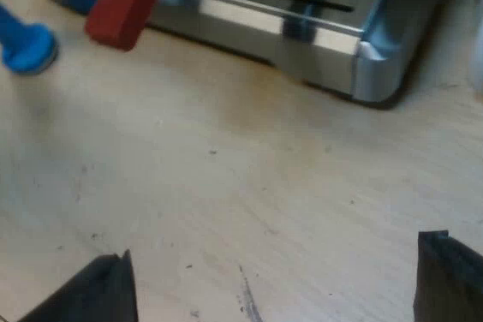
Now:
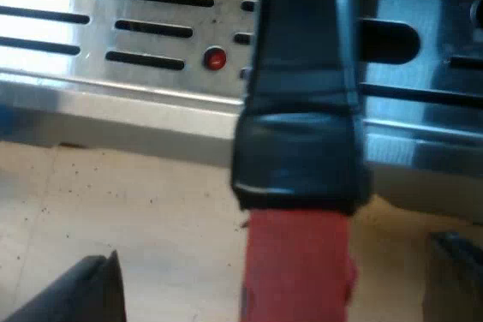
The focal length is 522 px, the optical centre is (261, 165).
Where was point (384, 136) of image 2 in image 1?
[266, 16]
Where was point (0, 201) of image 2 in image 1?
[69, 50]
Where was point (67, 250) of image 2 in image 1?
[96, 81]
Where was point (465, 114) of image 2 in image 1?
[312, 8]
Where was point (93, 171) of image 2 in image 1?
hidden
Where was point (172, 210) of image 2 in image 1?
[161, 68]
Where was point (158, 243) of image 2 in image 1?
[147, 85]
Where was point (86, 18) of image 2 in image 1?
out of view
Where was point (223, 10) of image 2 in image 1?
out of view
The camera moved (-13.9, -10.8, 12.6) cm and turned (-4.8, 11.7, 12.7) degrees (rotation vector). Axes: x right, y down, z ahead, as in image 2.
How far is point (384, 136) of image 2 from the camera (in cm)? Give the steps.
Match in image 1: (266, 16)
Lens distortion: small
With the camera's turn undone = (266, 16) rotated by (4.8, -11.7, -12.7) degrees = (117, -22)
Parallax in x = 117 - 384 = -267 px
Pixels from centre = 117 - 261 = -144 px
Depth = (focal length × move right - pixels from centre × move ahead) / parallax = (522 × (-13.9) - (-144) × 12.6) / (-267) = (-7255.8 - (-1814.4)) / (-267) = -5441.4 / (-267) = 20.4 cm
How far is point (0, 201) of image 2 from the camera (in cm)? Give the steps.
Match in image 1: (69, 50)
Lens distortion: small
With the camera's turn undone = (69, 50) rotated by (4.8, -11.7, -12.7) degrees = (-98, 52)
Parallax in y = 52 - 201 = -149 px
Pixels from centre = 52 - 165 = -113 px
Depth = (focal length × move down - pixels from centre × move ahead) / parallax = (522 × (-10.8) - (-113) × 12.6) / (-149) = (-5637.6 - (-1423.8)) / (-149) = -4213.8 / (-149) = 28.3 cm
